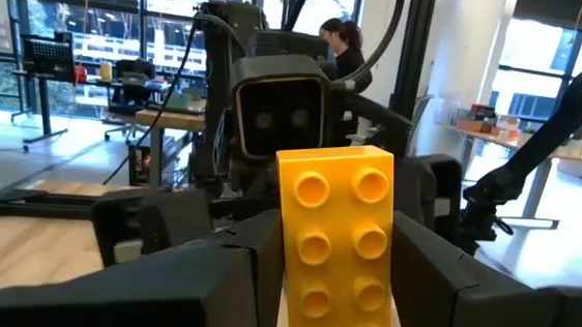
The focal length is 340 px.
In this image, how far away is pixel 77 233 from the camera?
58.6 cm

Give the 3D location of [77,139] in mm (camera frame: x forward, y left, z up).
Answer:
(4022, 2525, 286)

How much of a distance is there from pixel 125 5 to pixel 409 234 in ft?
15.85

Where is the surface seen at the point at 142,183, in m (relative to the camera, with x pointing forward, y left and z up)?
(2.474, 1.083, -0.148)

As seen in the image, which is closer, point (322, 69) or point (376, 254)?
point (376, 254)

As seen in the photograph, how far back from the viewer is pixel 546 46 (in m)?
4.46

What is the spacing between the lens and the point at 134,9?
4076 millimetres

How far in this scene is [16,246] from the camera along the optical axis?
0.53 meters

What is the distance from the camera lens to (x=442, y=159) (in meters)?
0.18

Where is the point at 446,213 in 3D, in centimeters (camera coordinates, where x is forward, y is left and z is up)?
(18.7, -8.9, -2.9)

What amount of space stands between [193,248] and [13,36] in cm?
526.3

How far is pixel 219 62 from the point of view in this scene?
19.76 inches

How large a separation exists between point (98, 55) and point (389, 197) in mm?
4818

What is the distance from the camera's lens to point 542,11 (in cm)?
438.4

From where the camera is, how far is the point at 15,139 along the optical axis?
371.7cm

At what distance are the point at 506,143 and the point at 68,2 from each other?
5.05 metres

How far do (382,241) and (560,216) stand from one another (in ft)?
15.46

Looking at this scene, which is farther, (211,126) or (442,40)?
(442,40)

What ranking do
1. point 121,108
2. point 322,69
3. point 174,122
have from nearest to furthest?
1. point 322,69
2. point 174,122
3. point 121,108

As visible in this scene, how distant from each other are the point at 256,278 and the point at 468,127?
4206 millimetres

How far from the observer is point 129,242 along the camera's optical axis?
161 mm

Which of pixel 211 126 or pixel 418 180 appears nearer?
pixel 418 180

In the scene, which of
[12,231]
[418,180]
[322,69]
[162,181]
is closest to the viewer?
[418,180]
